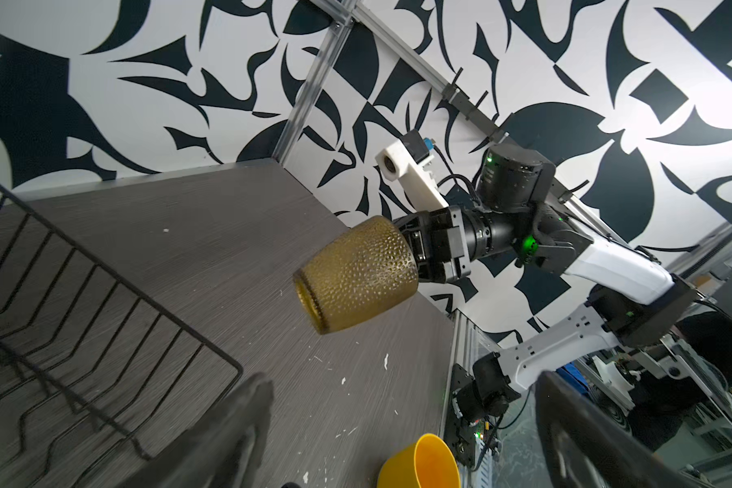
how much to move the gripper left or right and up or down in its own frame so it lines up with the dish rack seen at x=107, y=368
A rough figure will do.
Left: 33 centimetres and down: 18 centimetres
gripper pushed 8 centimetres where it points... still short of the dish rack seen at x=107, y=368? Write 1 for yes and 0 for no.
1
